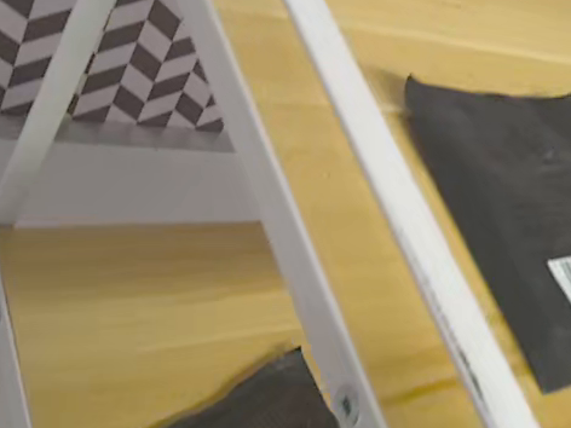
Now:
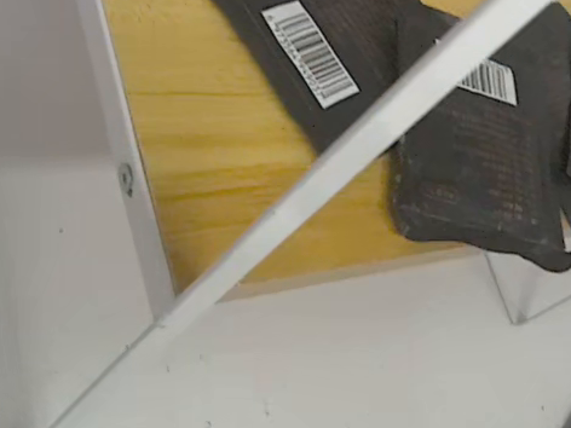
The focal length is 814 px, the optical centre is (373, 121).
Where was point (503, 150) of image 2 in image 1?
out of view
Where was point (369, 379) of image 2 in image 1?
out of view
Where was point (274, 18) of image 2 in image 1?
out of view
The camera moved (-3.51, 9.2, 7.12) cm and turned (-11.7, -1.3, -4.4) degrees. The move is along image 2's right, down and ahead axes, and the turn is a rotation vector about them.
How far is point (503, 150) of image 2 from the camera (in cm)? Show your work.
Same point in image 1: out of view, so can't triangulate
Depth by eye ~ 31.0 cm
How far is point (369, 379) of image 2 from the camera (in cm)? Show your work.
Same point in image 1: out of view, so can't triangulate
Depth by eye ~ 43.4 cm
